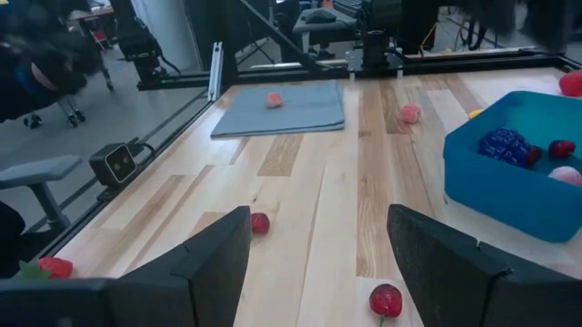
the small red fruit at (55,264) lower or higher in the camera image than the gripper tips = Lower.
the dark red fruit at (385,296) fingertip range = 0.144 meters.
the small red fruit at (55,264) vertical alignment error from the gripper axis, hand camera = Down by 0.129 meters.
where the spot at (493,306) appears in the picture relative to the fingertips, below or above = Below.
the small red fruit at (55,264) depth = 0.274 meters.
